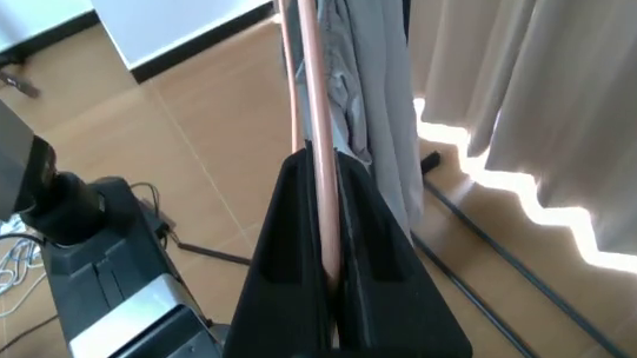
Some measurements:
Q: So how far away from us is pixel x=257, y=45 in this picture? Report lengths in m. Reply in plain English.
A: The distance from the camera to pixel x=257, y=45 is 1.853 metres.
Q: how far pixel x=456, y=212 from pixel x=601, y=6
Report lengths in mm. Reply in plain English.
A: Pixel x=601, y=6 lies at a distance from pixel x=456, y=212 of about 599 millimetres.
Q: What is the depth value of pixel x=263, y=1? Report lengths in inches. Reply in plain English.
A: Pixel x=263, y=1 has a depth from the camera of 82.1 inches.
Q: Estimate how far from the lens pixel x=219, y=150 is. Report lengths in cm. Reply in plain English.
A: Measured from the camera, pixel x=219, y=150 is 152.2 centimetres away.
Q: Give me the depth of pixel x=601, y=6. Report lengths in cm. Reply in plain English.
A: The estimated depth of pixel x=601, y=6 from the camera is 73.6 centimetres.
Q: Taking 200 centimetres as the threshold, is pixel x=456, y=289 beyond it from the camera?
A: no
